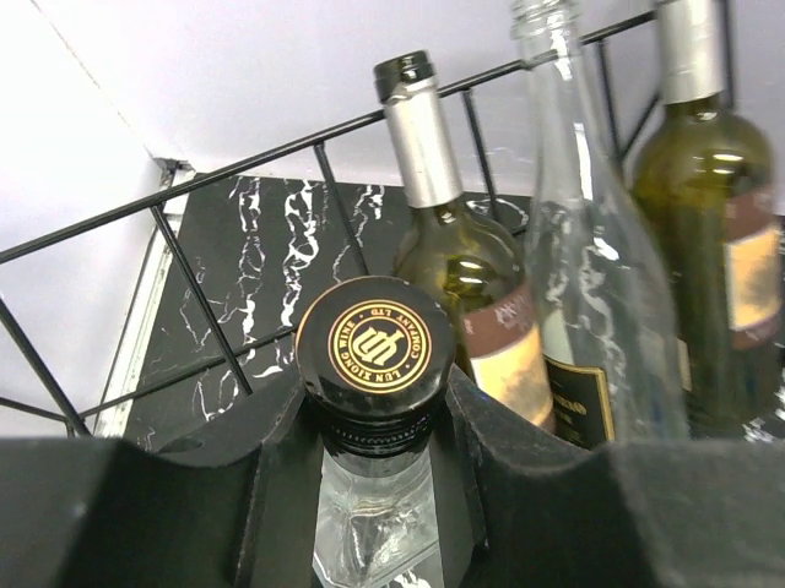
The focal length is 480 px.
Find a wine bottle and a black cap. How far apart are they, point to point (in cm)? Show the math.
Wine bottle: at (704, 170), depth ≈ 26.2 cm
Black cap: at (374, 346), depth ≈ 9.7 cm
Difference in the image plane ≈ 19.6 cm
Depth difference = 26.2 - 9.7 = 16.5 cm
Total distance = √(difference in the image plane² + depth difference²) = √(19.6² + 16.5²) = 25.6 cm
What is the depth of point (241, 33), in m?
0.33
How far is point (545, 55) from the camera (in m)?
0.24
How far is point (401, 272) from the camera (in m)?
0.26
